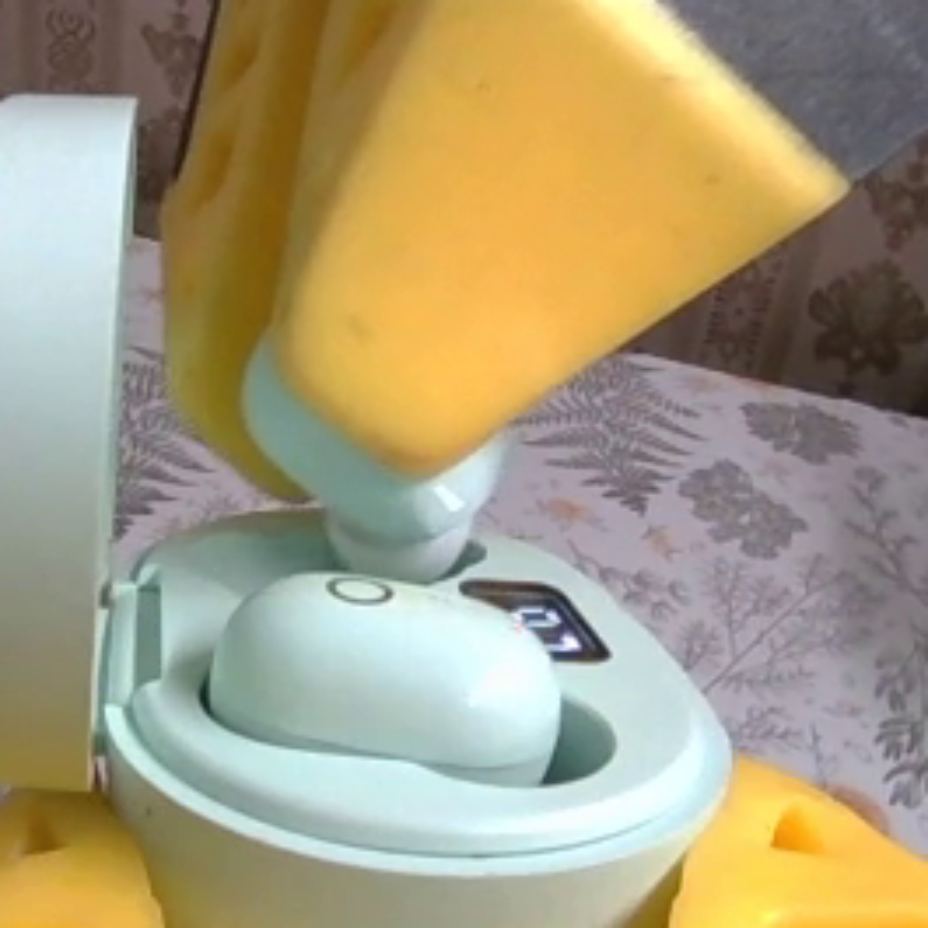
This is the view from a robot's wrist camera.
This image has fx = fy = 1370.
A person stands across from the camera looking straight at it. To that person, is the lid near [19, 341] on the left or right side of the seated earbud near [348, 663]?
Right.

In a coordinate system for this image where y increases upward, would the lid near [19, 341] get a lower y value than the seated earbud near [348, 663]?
No.

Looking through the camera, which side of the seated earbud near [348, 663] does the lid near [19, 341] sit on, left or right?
Left.

